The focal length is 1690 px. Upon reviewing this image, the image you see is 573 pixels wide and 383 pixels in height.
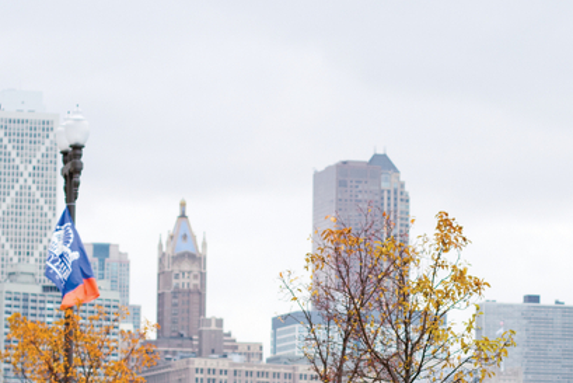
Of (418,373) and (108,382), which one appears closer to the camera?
(418,373)

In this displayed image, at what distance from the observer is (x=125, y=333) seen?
4367 centimetres

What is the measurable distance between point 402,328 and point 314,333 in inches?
72.6

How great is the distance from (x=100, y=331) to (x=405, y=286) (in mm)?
12946

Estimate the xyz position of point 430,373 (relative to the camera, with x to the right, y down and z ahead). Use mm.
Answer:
(2876, 3631, 33460)

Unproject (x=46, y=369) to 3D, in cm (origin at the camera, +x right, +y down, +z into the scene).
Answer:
(-571, 425, 4036)

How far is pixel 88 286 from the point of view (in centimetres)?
2639

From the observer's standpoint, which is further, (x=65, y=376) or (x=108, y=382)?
(x=108, y=382)

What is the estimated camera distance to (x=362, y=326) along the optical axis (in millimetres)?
32442

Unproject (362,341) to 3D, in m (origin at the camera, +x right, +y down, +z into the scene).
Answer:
(1.56, 3.09, 34.73)

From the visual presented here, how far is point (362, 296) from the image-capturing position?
33.7m

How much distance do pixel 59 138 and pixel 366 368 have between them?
12.6 metres

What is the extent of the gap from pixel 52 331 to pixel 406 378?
10878 mm

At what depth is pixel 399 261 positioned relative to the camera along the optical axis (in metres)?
33.1

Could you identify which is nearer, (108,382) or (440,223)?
(440,223)

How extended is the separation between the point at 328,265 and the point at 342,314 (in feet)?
3.60

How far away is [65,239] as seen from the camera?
26.5 metres

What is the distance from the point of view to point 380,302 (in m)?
33.8

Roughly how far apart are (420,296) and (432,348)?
2352mm

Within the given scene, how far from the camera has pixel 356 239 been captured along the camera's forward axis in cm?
3337

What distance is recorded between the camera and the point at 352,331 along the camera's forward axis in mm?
33534
